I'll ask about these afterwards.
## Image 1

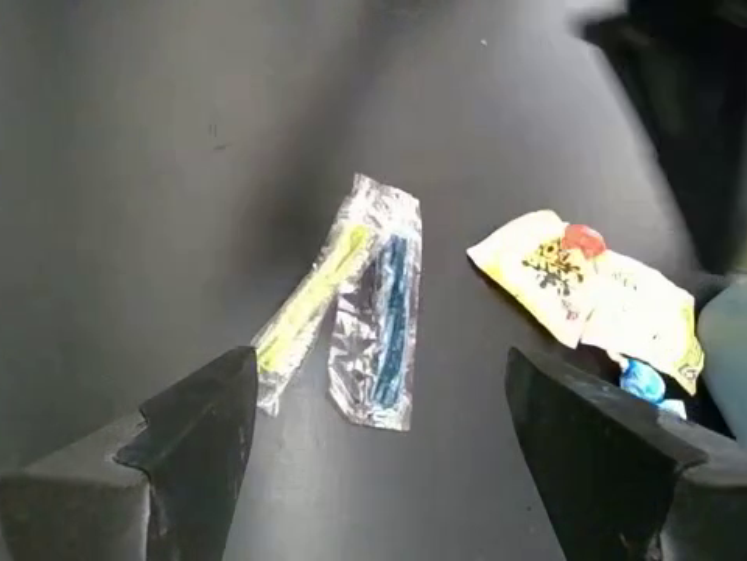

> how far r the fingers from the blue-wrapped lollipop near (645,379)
22.8 cm
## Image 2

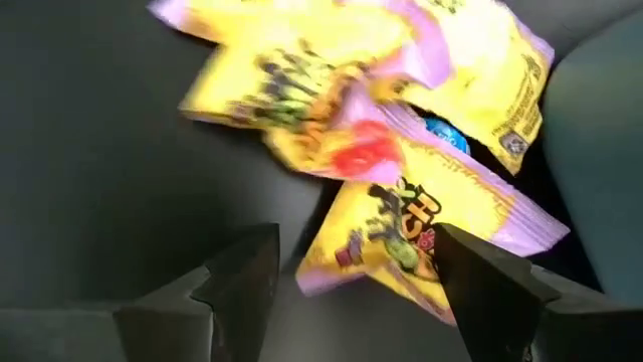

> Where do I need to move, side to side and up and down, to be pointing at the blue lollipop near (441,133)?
right by 3.1 cm / up by 3.1 cm
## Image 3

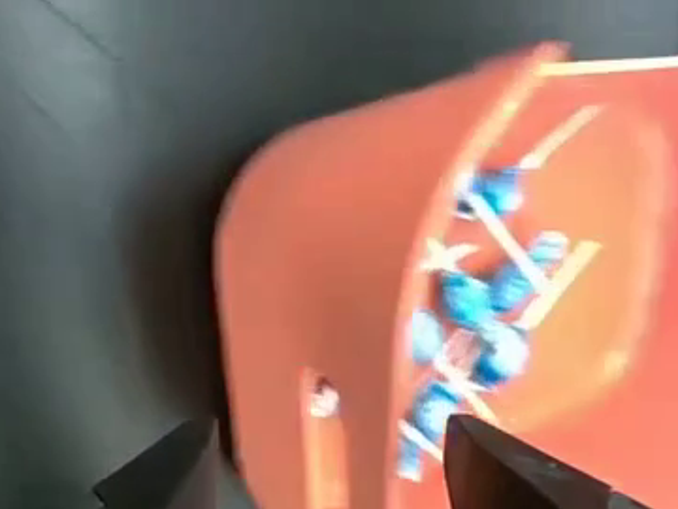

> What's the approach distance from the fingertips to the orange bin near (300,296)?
3.8 cm
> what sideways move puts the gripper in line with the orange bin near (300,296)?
left by 0.4 cm
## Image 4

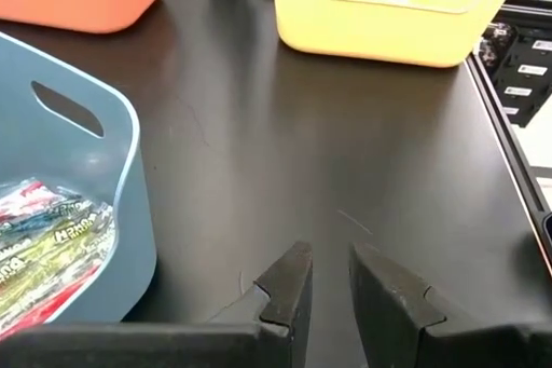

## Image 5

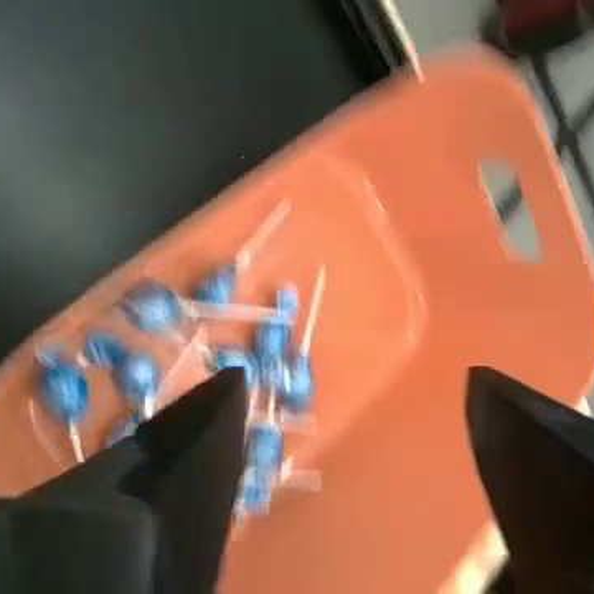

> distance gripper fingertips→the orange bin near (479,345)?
23.4 cm
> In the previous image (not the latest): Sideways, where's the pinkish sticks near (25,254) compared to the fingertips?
left by 19.1 cm
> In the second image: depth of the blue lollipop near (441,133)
11.7 cm
